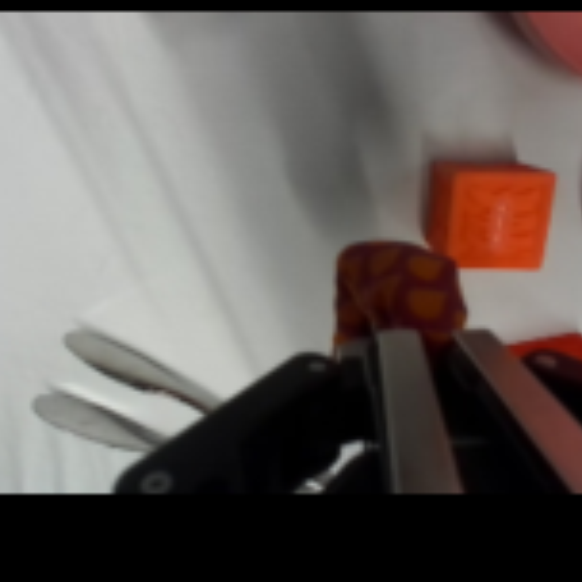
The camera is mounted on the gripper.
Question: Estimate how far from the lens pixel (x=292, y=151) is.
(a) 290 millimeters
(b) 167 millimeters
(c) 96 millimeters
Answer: (a)

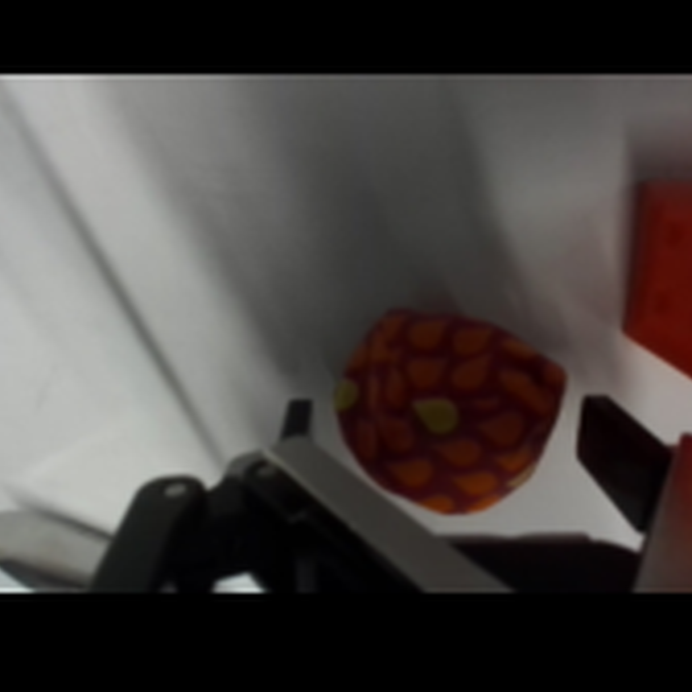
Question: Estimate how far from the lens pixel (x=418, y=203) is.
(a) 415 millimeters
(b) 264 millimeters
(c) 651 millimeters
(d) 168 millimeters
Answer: (d)

